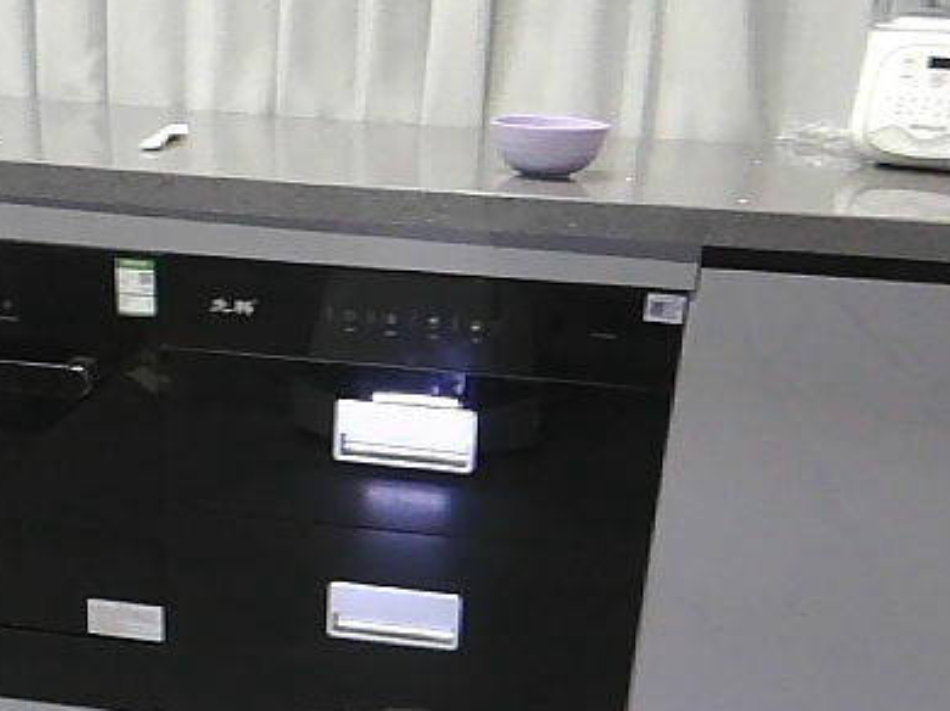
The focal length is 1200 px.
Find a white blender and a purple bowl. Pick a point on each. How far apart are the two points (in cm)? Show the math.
White blender: at (948, 76), depth: about 145.3 cm
Purple bowl: at (544, 147), depth: about 131.1 cm
Difference in the image plane: about 52.1 cm
Depth difference = 145.3 - 131.1 = 14.2 cm
Straight-line distance = sqrt(difference in the image plane^2 + depth difference^2) = sqrt(52.1^2 + 14.2^2) = 54.0 cm
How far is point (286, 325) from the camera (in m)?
1.349
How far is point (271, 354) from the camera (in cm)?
136.6
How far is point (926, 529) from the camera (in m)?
1.322
